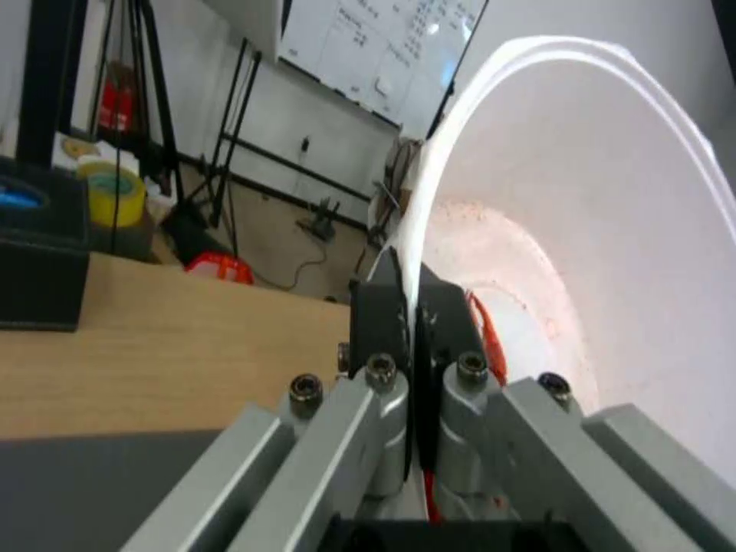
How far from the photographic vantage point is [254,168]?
9.500 feet

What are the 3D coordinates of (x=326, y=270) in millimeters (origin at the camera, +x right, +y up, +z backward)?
(-309, 37, -2777)

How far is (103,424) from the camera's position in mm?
378

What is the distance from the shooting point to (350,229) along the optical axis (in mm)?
3545

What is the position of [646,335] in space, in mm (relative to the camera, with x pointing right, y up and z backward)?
(162, -26, -215)

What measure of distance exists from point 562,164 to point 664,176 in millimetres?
49

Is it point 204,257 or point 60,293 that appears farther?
point 204,257

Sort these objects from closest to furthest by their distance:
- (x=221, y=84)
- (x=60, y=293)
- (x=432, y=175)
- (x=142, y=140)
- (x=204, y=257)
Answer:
(x=432, y=175) < (x=60, y=293) < (x=204, y=257) < (x=142, y=140) < (x=221, y=84)

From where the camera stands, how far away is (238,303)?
620 millimetres

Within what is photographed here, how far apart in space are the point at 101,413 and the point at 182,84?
8.110 ft

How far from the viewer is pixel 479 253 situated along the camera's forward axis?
225mm

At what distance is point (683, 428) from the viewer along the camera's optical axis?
0.659 feet

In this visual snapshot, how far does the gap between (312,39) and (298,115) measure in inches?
19.93

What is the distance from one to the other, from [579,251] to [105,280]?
1.839 ft

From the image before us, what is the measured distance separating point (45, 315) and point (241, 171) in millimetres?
2637

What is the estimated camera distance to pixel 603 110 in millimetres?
186

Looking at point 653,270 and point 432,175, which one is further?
point 653,270

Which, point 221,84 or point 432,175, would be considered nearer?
point 432,175

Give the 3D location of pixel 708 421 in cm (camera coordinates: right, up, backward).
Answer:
(17.7, -5.7, -19.2)

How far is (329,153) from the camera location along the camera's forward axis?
10.306 feet

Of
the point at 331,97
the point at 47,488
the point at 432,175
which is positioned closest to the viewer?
the point at 432,175

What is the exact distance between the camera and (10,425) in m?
0.33

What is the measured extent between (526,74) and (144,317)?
509 mm
